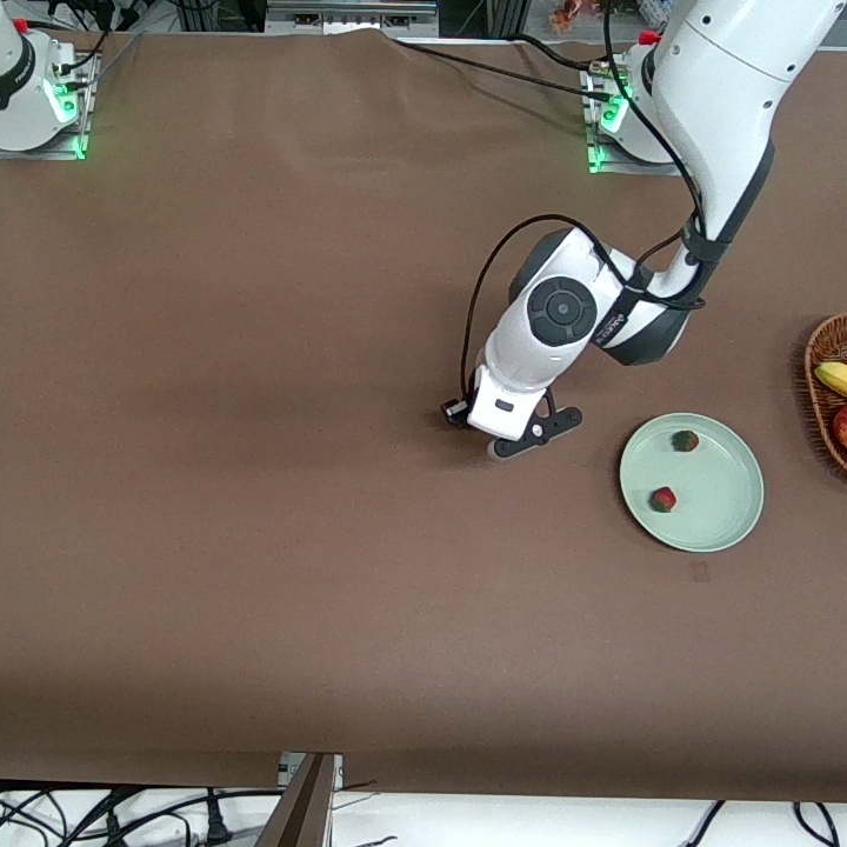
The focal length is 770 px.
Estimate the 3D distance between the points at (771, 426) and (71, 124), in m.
1.194
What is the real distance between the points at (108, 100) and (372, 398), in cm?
68.9
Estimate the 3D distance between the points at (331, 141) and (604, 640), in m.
0.866
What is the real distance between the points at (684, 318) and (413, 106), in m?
0.672
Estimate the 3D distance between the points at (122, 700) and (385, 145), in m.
0.926
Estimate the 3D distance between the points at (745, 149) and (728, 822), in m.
0.794
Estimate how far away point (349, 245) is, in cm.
120.3
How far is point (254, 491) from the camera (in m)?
1.078
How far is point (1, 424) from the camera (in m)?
1.110
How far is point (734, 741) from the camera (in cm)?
97.4
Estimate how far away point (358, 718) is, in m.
0.980
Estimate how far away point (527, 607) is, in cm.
102.6
